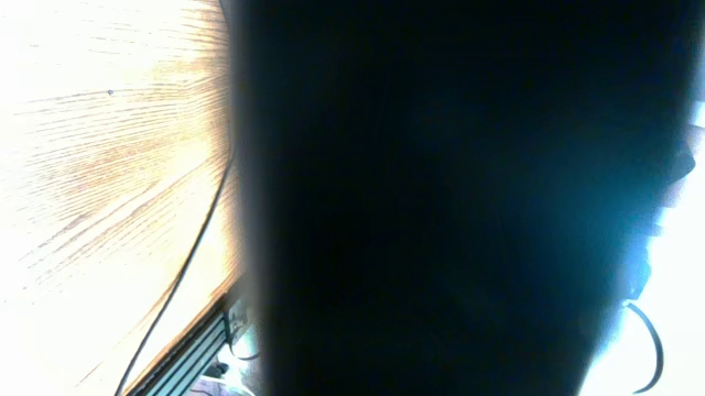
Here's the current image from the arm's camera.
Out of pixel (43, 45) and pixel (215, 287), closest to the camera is pixel (43, 45).
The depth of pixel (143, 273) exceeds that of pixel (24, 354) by 9.5 cm.
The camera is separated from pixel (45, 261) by 26.0 cm.
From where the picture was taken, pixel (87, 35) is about 25.8 cm away.
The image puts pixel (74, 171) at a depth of 26.8 cm.
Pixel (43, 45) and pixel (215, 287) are 33.1 cm apart.
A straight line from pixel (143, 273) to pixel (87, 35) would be 21.6 cm long.
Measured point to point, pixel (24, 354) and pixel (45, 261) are 6.9 cm apart.
